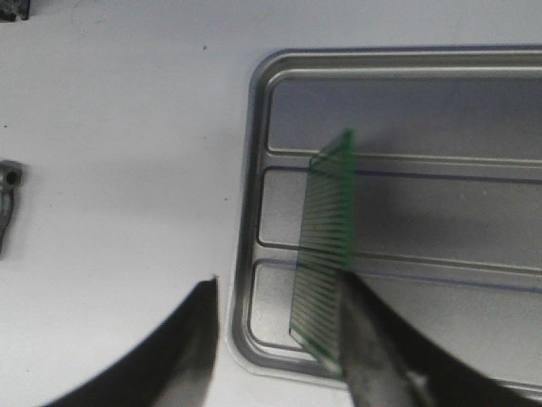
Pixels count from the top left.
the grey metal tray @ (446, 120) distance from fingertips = 0.12 metres
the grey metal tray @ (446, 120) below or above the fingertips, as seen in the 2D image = above
